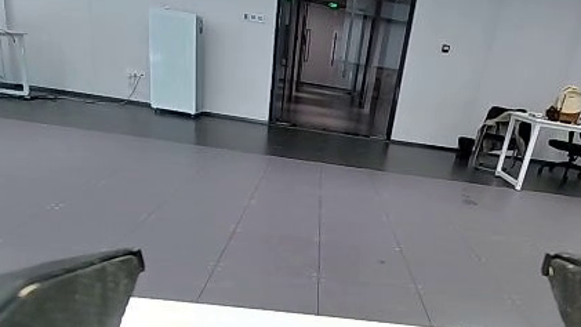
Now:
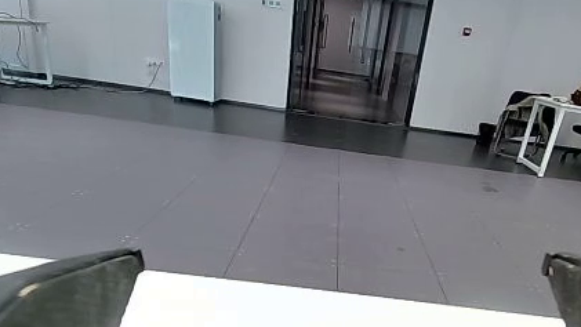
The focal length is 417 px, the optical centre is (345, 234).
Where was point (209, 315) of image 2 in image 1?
out of view
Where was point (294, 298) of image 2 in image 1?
[267, 323]
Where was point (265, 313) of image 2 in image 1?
out of view
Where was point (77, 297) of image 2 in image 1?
on the gripper
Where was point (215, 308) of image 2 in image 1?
out of view
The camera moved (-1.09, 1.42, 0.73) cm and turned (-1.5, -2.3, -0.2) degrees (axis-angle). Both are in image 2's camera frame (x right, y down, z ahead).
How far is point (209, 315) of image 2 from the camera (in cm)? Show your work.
Same point in image 1: out of view, so can't triangulate
Depth by eye ≈ 36.7 cm
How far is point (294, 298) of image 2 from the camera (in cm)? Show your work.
Same point in image 1: (267, 323)
Lens distortion: small
Without the rotation = (267, 323) rotated by (1.5, 2.3, 0.2) degrees = (284, 311)
Parallax in y = 311 − 298 = 13 px
Pixels from centre = 311 − 234 = 77 px
Depth = (focal length × move down − pixels from centre × move ahead) / parallax = (417 × 1.42 − 77 × 0.73) / 13 = (592.14 − 56.21) / 13 = 535.93 / 13 = 41.2 cm
